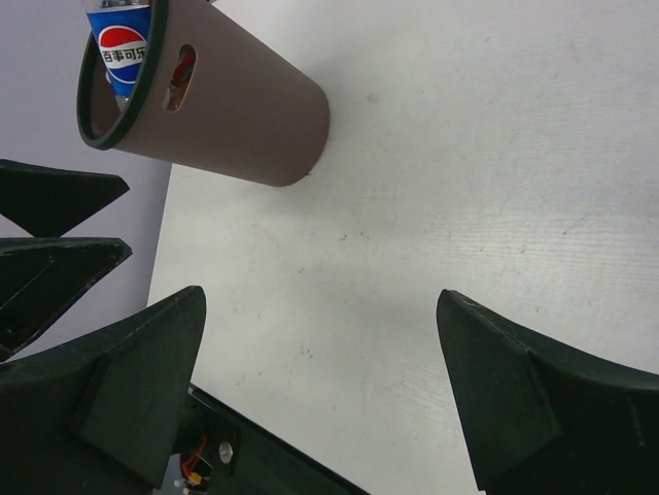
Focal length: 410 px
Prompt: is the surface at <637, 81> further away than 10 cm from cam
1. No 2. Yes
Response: 2

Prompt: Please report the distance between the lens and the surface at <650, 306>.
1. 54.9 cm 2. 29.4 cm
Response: 2

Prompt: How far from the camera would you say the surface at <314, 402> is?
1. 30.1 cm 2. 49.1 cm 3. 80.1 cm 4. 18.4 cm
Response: 2

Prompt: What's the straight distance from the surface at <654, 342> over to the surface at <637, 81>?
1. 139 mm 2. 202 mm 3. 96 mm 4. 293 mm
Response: 2

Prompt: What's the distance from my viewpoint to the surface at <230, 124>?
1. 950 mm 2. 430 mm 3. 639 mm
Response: 2

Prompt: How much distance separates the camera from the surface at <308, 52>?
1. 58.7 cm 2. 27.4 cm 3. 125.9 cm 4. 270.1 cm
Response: 1

